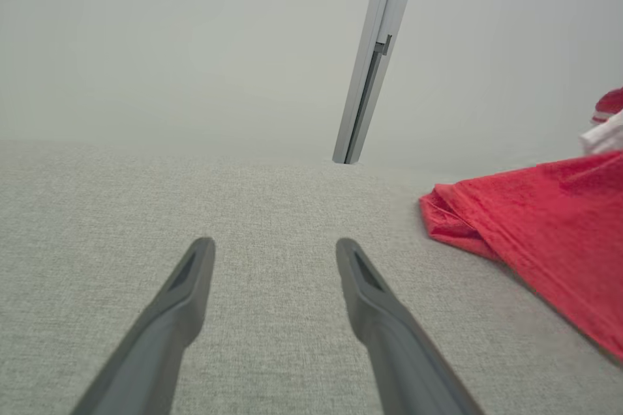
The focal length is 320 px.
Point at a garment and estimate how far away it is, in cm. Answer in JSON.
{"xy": [496, 214], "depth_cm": 27.5}
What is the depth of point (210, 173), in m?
0.357
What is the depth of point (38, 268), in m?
0.208
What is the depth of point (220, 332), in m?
0.186
